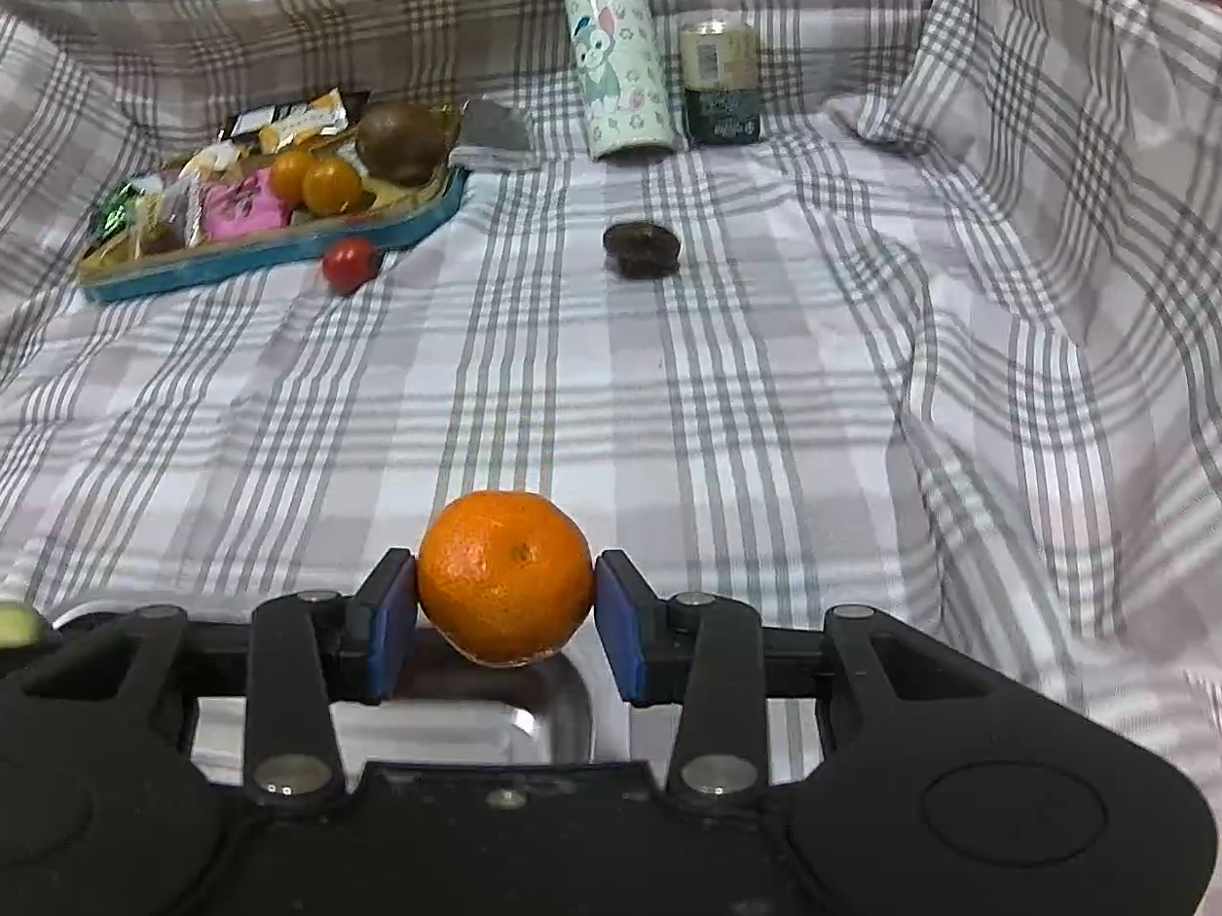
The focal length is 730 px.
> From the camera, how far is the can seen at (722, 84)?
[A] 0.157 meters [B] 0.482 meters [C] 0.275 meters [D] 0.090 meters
B
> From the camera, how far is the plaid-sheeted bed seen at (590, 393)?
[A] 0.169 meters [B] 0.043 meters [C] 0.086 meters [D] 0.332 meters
D
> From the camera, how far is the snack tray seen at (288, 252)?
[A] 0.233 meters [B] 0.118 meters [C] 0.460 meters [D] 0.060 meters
C
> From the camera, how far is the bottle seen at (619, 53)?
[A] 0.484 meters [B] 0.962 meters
A
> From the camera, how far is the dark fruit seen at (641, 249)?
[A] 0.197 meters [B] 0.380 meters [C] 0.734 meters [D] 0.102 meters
B
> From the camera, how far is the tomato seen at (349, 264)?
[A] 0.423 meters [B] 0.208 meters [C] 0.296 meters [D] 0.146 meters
A
